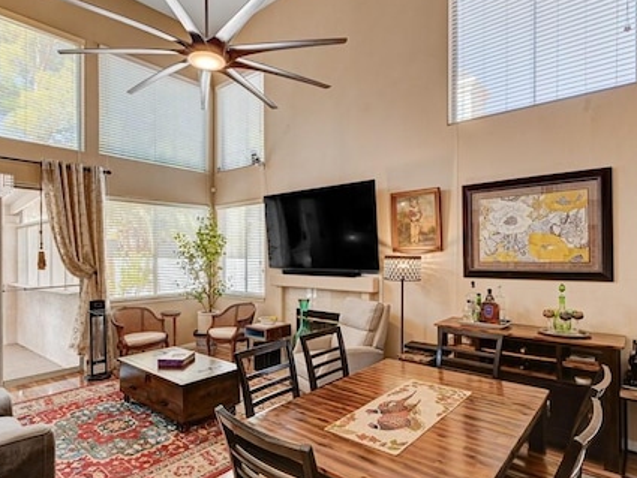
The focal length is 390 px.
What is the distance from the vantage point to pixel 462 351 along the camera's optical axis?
2.57 meters

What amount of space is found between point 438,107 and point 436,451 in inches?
137

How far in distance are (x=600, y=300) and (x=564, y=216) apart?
2.33ft

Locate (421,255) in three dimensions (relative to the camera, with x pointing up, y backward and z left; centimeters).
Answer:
(-18, -412, -106)

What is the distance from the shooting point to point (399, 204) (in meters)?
4.32

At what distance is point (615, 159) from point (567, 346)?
4.89ft

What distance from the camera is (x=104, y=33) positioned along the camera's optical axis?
5230mm

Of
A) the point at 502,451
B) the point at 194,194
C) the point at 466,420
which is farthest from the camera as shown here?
the point at 194,194

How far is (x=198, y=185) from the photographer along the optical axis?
20.6 feet

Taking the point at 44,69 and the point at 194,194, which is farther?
the point at 194,194

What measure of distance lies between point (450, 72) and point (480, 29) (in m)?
0.45

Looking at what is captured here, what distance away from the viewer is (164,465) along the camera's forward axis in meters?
2.70

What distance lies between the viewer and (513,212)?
3.57 m

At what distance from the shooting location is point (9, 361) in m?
4.70

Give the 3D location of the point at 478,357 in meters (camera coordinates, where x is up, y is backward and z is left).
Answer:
(-0.81, -2.71, -1.09)

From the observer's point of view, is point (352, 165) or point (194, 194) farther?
point (194, 194)

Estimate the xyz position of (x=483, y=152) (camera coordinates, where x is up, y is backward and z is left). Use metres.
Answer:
(0.81, -3.79, -1.53)

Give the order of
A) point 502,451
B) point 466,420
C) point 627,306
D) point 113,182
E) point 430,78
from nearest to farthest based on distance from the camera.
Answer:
point 502,451, point 466,420, point 627,306, point 430,78, point 113,182

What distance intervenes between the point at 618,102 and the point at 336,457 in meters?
3.39

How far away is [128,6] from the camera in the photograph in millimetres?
5511

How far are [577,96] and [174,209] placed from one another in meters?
5.15

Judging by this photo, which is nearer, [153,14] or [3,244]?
[3,244]

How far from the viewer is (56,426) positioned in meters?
3.26
